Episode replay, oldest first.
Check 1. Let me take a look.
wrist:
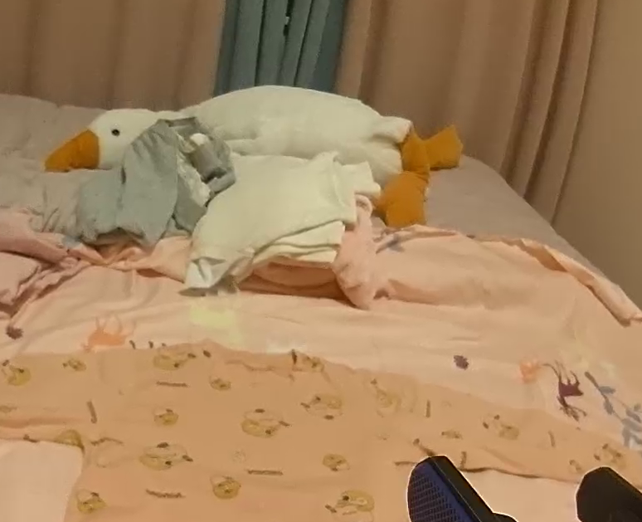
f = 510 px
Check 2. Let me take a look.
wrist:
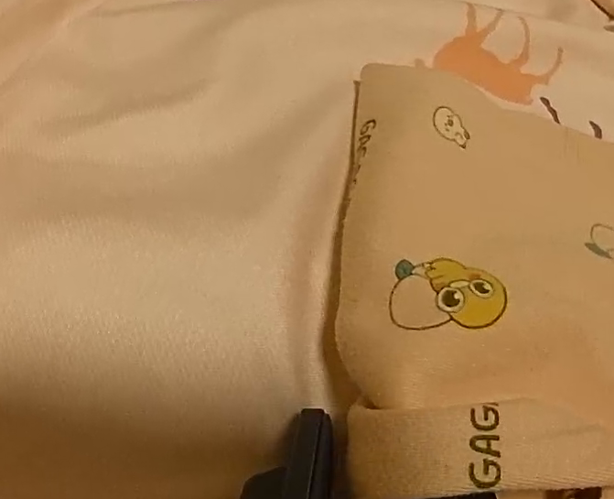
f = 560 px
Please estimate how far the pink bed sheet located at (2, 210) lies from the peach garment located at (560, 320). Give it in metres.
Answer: 0.13 m.
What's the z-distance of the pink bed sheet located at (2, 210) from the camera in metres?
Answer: 0.12 m.
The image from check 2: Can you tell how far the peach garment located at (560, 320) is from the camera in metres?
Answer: 0.12 m.
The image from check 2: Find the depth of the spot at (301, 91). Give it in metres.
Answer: 0.17 m.
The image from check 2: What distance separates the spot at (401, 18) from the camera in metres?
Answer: 0.20 m.
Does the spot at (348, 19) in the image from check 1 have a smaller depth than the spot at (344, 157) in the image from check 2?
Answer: No.
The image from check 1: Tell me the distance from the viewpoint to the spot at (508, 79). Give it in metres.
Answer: 1.57 m.
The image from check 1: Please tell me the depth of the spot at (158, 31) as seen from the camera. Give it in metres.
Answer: 1.34 m.
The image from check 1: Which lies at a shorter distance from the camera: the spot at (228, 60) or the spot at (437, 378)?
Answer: The spot at (437, 378).
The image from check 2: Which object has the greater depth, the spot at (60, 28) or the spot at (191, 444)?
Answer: The spot at (60, 28).
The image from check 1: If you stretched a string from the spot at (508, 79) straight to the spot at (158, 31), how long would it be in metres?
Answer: 1.11 m.
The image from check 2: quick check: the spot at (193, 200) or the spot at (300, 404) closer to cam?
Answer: The spot at (300, 404).
